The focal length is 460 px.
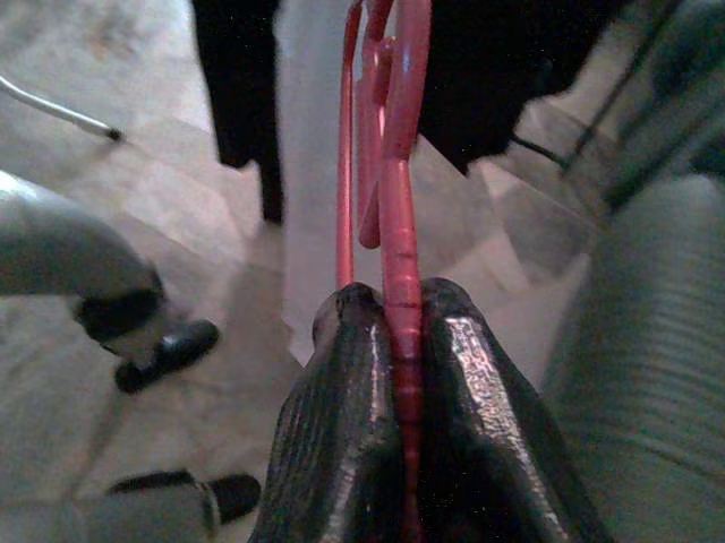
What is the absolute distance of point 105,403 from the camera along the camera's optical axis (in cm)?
72.4

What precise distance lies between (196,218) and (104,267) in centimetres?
49.6

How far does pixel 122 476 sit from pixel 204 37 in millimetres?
620

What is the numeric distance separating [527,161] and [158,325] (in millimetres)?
834

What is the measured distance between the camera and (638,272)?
0.527 meters

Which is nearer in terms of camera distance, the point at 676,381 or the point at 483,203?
the point at 676,381

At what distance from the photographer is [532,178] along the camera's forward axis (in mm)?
999

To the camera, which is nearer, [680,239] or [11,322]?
[680,239]

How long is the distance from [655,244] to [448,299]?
568 millimetres

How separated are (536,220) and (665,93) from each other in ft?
1.096

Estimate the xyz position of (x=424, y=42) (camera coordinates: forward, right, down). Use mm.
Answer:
(86, 12, -42)

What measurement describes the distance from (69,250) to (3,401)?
1.699 ft

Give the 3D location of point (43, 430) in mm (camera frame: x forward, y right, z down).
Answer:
(696, -489, 255)

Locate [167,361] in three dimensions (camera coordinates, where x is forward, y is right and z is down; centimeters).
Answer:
(73.4, -31.5, 15.6)

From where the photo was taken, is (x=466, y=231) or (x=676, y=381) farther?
(x=466, y=231)

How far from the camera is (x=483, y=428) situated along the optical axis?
0.057m

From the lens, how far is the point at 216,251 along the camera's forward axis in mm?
863

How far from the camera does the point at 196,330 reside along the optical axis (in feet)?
2.527

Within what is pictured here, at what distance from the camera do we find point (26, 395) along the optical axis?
2.355ft

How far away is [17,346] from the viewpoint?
752mm

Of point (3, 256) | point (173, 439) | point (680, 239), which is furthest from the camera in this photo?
point (173, 439)

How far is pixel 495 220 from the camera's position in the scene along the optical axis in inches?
37.18

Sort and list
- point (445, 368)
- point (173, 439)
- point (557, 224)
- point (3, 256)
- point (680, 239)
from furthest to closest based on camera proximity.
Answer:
point (557, 224) → point (173, 439) → point (680, 239) → point (3, 256) → point (445, 368)
